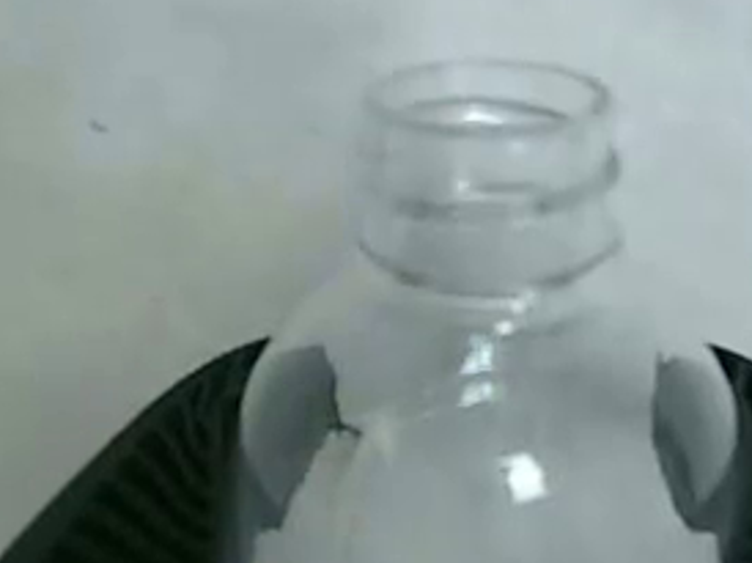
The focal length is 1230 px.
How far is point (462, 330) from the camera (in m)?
0.123
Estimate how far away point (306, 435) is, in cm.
12.2
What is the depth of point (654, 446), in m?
0.123
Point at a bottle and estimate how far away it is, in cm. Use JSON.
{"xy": [489, 490], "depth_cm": 12.3}
